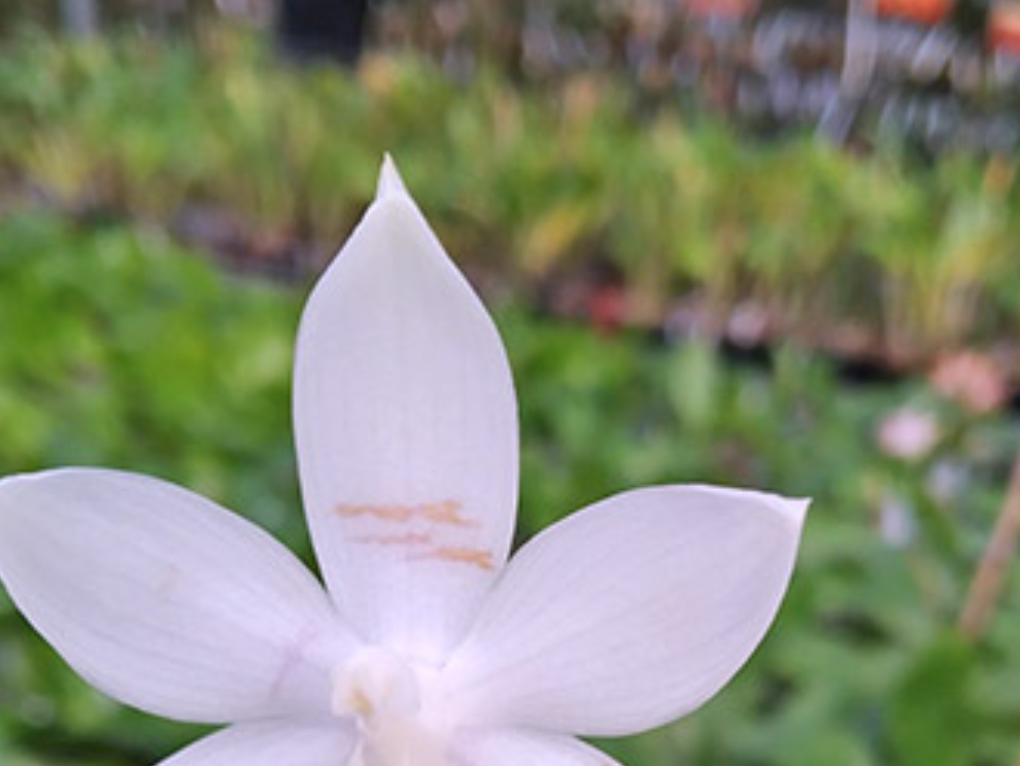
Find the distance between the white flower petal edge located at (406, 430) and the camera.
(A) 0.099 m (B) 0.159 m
B
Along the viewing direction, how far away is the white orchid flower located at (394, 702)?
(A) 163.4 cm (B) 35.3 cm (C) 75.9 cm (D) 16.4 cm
D
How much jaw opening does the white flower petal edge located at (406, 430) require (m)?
0.013 m
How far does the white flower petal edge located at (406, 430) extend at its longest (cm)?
3.0 cm
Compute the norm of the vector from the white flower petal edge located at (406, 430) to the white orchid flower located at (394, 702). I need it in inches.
0.7 in
